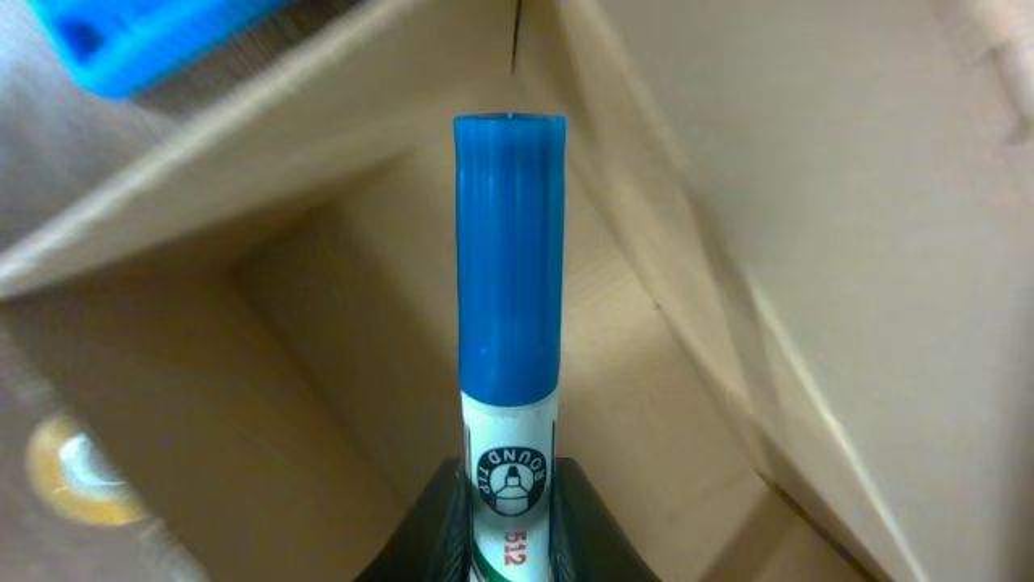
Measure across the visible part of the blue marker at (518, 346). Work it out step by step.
Actual span ≈ 1.5 cm
Opposite edges: (459, 346), (559, 346)
Span in the image = 559 − 459 = 100 px
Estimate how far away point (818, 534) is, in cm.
16.8
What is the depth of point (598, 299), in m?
0.20
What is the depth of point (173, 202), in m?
0.12
